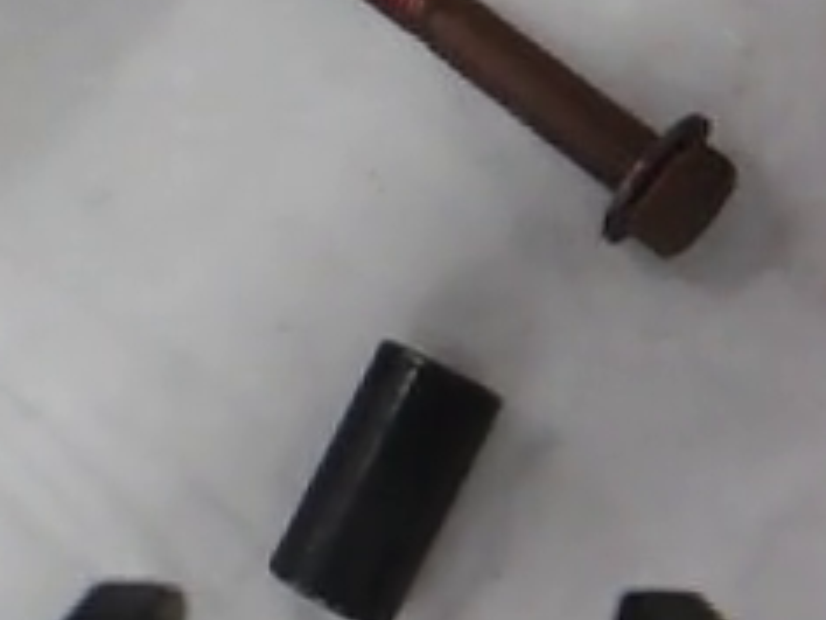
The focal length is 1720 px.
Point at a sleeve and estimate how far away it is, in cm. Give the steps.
Location: (390, 481)
Endpoints: (326, 604), (444, 366)
Apparent size = √((444 − 326)² + (604 − 366)²) = 266 px
Real size ≈ 3.3 cm
Depth = focal length × real size / apparent size = 1720 × 3.3 / 266 = 21.3 cm
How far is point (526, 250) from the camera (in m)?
0.234
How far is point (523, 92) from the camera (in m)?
0.228
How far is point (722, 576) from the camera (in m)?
0.222
